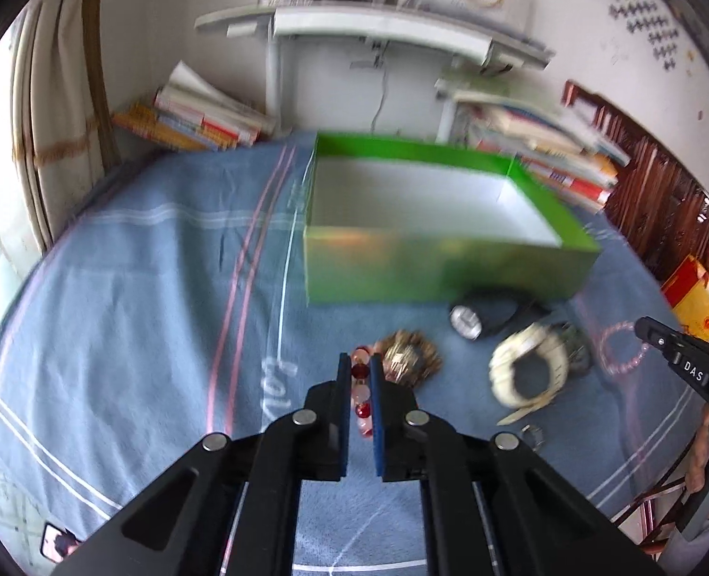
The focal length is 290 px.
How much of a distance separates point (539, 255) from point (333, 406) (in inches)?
8.06

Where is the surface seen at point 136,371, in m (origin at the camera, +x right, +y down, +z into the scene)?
(-0.169, 0.064, 0.172)

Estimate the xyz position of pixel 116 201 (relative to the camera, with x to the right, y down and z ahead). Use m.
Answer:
(-0.375, -0.136, 0.328)

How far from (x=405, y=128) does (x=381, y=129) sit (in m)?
0.052

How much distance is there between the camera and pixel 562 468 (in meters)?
0.142

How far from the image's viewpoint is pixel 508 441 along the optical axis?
6.2cm

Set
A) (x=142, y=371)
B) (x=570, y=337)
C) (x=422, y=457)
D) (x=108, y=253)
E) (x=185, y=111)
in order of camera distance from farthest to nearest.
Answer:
1. (x=185, y=111)
2. (x=108, y=253)
3. (x=570, y=337)
4. (x=142, y=371)
5. (x=422, y=457)

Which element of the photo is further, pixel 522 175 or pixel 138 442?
pixel 522 175

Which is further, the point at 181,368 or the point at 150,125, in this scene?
the point at 150,125

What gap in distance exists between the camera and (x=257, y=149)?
1.390 feet

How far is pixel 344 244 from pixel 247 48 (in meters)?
0.543

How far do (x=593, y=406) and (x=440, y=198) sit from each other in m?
0.307

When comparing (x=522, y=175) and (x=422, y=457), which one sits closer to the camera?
(x=422, y=457)

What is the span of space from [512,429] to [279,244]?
0.260 m

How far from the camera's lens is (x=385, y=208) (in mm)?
334

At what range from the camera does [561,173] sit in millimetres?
391

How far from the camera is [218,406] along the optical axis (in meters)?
0.166

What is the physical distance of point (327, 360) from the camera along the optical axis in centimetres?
19.9

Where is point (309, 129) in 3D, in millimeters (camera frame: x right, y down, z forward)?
(-99, -343, 558)

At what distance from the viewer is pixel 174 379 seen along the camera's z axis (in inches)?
6.84

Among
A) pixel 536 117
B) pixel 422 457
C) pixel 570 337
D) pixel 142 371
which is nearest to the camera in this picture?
pixel 422 457

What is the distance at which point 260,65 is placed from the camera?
0.437 m

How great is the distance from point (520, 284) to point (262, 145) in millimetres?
441
